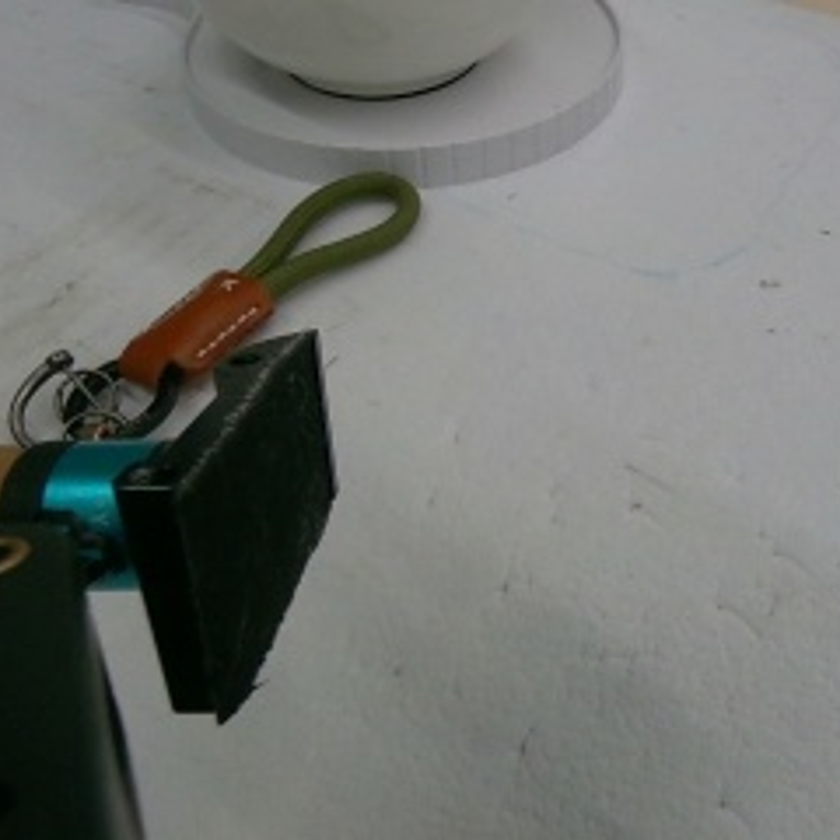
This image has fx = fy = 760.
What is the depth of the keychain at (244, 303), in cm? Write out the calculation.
Actual span ≈ 12.8 cm
Endpoints: (18, 443), (417, 197)
Span in pixels = √((417 − 18)² + (443 − 197)²) = 469 px
Depth = focal length × actual span ÷ span in pixels = 760 × 12.8 ÷ 469 = 20.7 cm
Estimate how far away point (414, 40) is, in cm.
23.4
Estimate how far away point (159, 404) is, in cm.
18.6
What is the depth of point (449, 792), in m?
0.138
